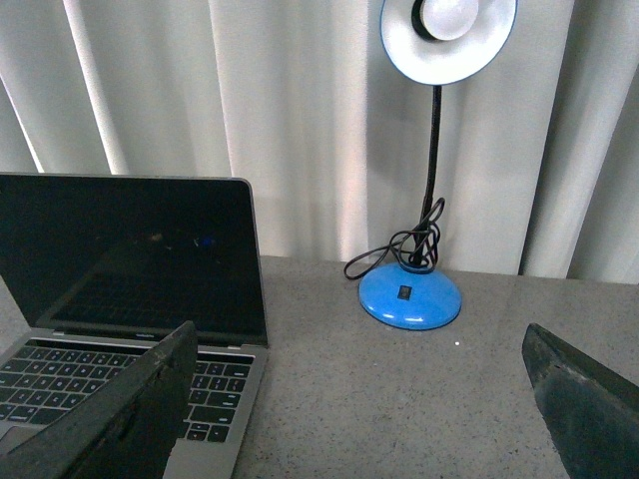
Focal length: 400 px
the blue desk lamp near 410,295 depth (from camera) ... 20 inches
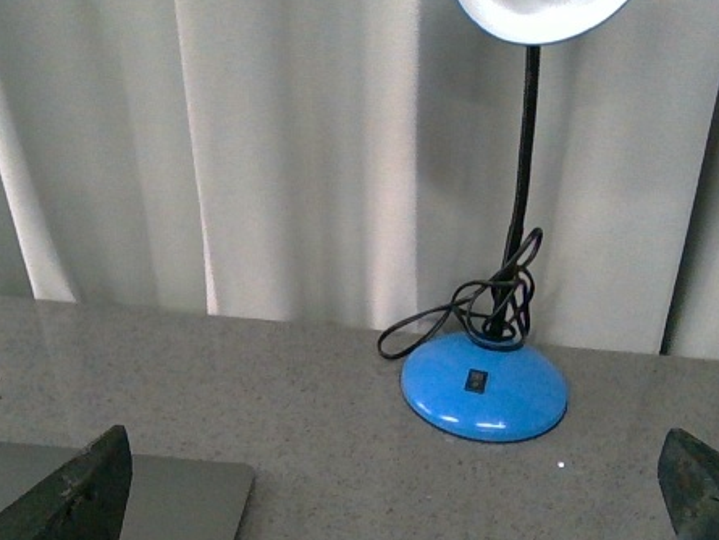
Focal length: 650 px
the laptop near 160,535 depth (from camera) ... 16 inches
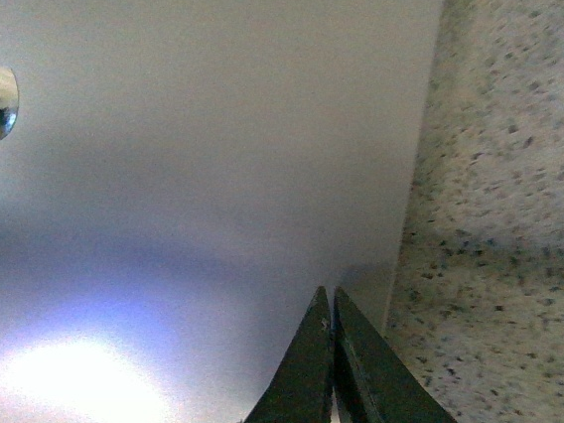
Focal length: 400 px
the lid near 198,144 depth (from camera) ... 5 inches
